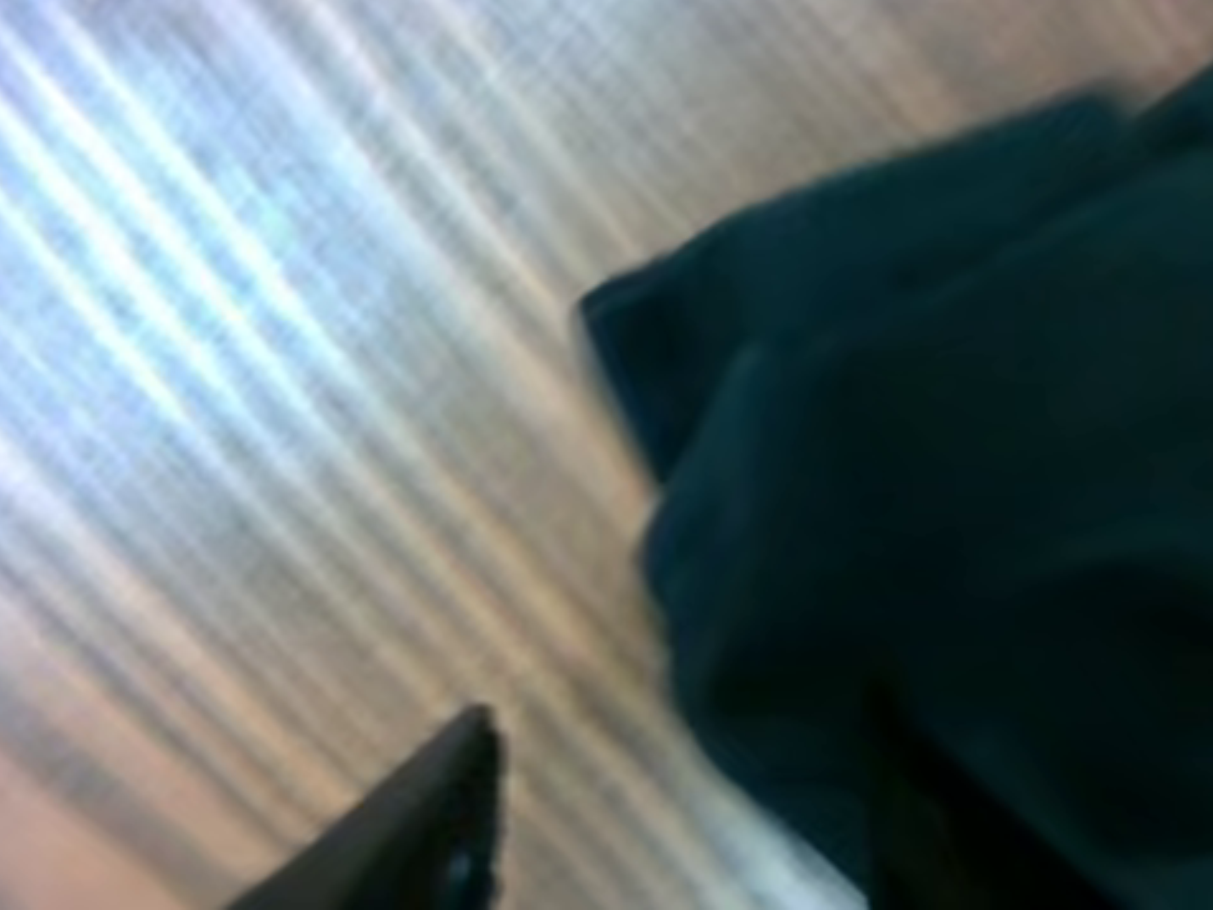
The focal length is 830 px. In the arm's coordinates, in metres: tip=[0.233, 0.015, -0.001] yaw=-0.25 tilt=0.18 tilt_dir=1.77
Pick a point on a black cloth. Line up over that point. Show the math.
Black cloth: at (1054, 387)
Spot straight below the gripper: (689, 696)
Error right in the image ≈ 0.039 m
Error up in the image ≈ 0.042 m
Image right, in the arm's axes = (cos(yaw), sin(yaw)) = (cos(-0.25), sin(-0.25)) = (0.969, -0.247)
Image up, in the arm's axes = (-sin(yaw), cos(yaw)) = (0.247, 0.969)
Move = error right * image right + error up * image up = 0.039 * (0.969, -0.247) + 0.042 * (0.247, 0.969) = (0.048, 0.031) m
New position = tip + move = (0.233, 0.015) + (0.048, 0.031) = (0.281, 0.046) m
Distance to move = sqrt(0.048^2 + 0.031^2) = 0.057 m
Lined up already (within 0.02 m)? 0.057 >= 0.02, so no
